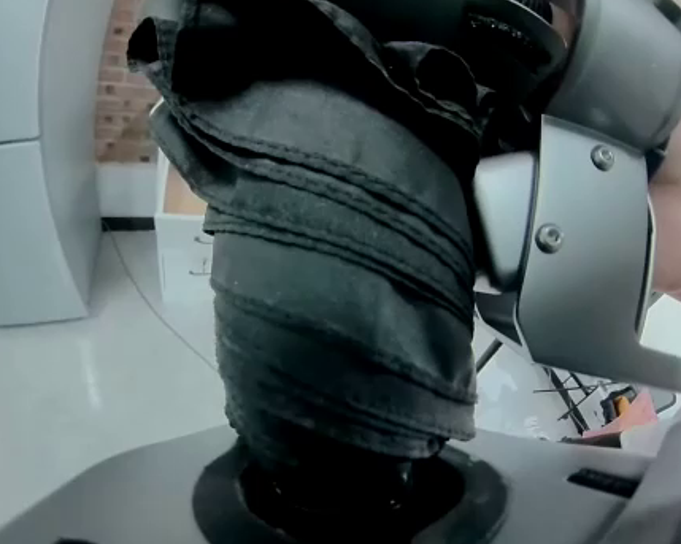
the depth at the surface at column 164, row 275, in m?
0.775 meters
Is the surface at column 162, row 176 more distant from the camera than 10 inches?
yes
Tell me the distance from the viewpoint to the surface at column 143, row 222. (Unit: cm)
103.6 centimeters
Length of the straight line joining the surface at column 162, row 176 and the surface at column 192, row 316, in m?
0.586 meters
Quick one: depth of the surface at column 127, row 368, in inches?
24.9 inches
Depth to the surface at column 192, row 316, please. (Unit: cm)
88.9 centimeters
